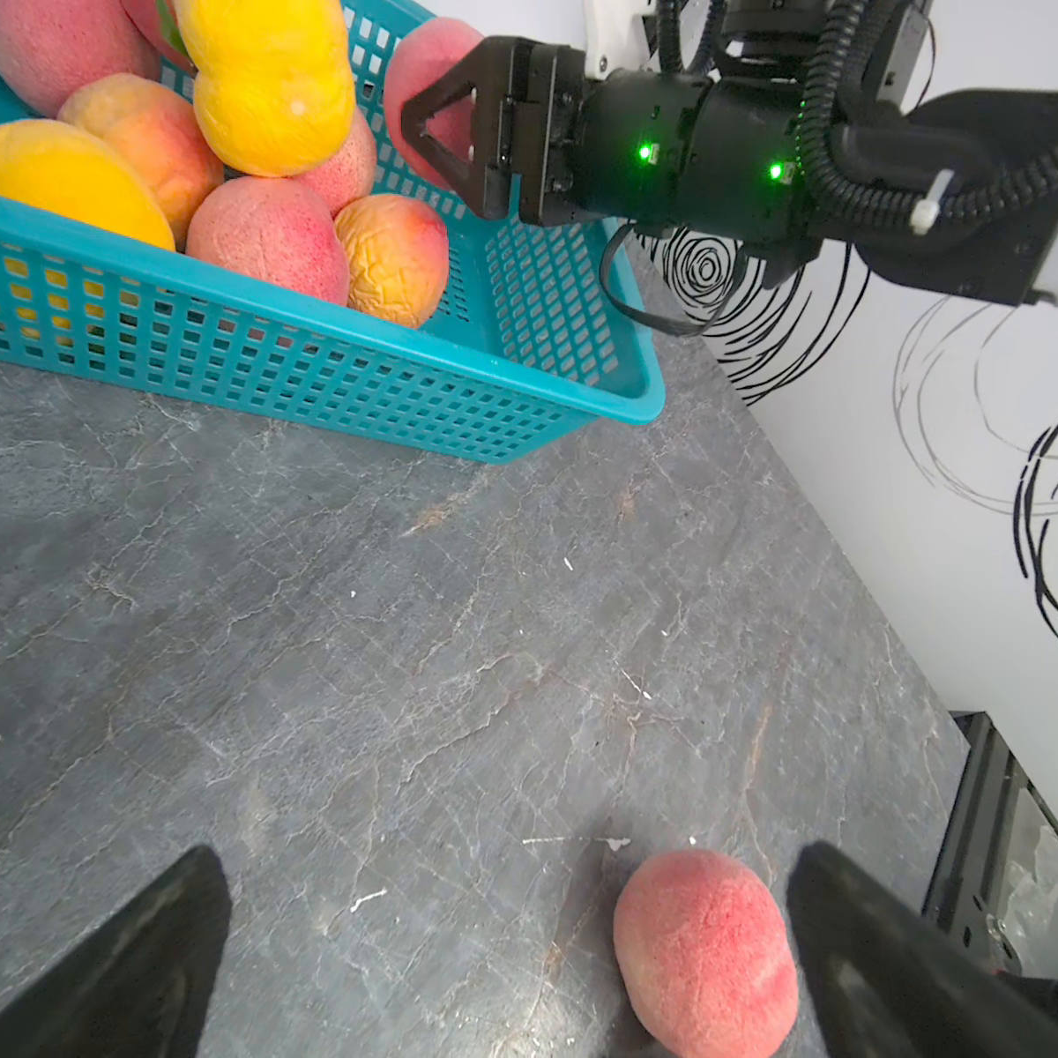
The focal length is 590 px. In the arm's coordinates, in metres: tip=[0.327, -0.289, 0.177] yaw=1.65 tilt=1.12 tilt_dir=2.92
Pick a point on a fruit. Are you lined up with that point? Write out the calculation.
Fruit: at (262, 233)
Spot straight below the gripper: (263, 908)
Offset right in the picture ≈ -0.068 m
Offset up in the picture ≈ 0.236 m
Picture right, in the arm's axes = (cos(yaw), sin(yaw)) = (cos(1.65), sin(1.65)) = (-0.079, 0.997)
Picture up, in the arm's axes = (-sin(yaw), cos(yaw)) = (-0.997, -0.079)
Move = offset right × picture right + offset up × picture up = -0.068 × (-0.079, 0.997) + 0.236 × (-0.997, -0.079) = (-0.230, -0.086) m
Goal = tip + move = (0.327, -0.289) + (-0.230, -0.086) = (0.097, -0.375) m
Length of the move = √((-0.230)² + (-0.086)²) = 0.246 m
Lined up (within 0.02 m)? 0.246 ≥ 0.02, so no
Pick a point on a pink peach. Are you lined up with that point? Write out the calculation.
Pink peach: at (56, 46)
Spot straight below the gripper: (263, 908)
Offset right in the picture ≈ -0.167 m
Offset up in the picture ≈ 0.305 m
Picture right, in the arm's axes = (cos(yaw), sin(yaw)) = (cos(1.65), sin(1.65)) = (-0.079, 0.997)
Picture up, in the arm's axes = (-sin(yaw), cos(yaw)) = (-0.997, -0.079)
Move = offset right × picture right + offset up × picture up = -0.167 × (-0.079, 0.997) + 0.305 × (-0.997, -0.079) = (-0.291, -0.191) m
Goal = tip + move = (0.327, -0.289) + (-0.291, -0.191) = (0.036, -0.480) m
Length of the move = √((-0.291)² + (-0.191)²) = 0.348 m
Lined up (within 0.02 m)? 0.348 ≥ 0.02, so no
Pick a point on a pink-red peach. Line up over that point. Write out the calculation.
Pink-red peach: at (697, 920)
Spot straight below the gripper: (263, 908)
Offset right in the picture ≈ 0.162 m
Offset up in the picture ≈ -0.003 m
Picture right, in the arm's axes = (cos(yaw), sin(yaw)) = (cos(1.65), sin(1.65)) = (-0.079, 0.997)
Picture up, in the arm's axes = (-sin(yaw), cos(yaw)) = (-0.997, -0.079)
Move = offset right × picture right + offset up × picture up = 0.162 × (-0.079, 0.997) + (-0.003) × (-0.997, -0.079) = (-0.010, 0.162) m
Goal = tip + move = (0.327, -0.289) + (-0.010, 0.162) = (0.317, -0.127) m
Length of the move = √((-0.010)² + 0.162²) = 0.162 m
Lined up before moving (within 0.02 m)? 0.162 ≥ 0.02, so no
